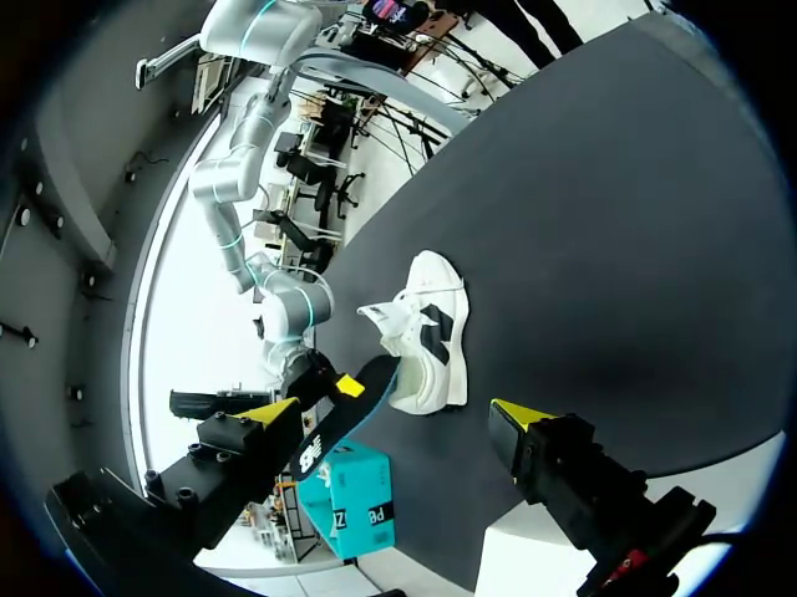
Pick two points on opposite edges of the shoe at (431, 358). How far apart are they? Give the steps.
Actual size ~ 21.5 cm
Opposite edges: (406, 285), (448, 406)
Size in pixels = sqrt((448 - 406)**2 + (406 - 285)**2) = 128 px
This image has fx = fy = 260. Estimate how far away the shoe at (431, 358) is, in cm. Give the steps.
Depth = focal length * actual size / size in pixels = 260 * 21.5 / 128 = 43.7 cm
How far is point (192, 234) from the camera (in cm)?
274.2
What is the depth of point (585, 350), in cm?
25.8
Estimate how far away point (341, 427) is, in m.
0.330
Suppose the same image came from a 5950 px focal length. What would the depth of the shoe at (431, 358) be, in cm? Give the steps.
Depth = focal length * actual size / size in pixels = 5950 * 21.5 / 128 = 999.4 cm
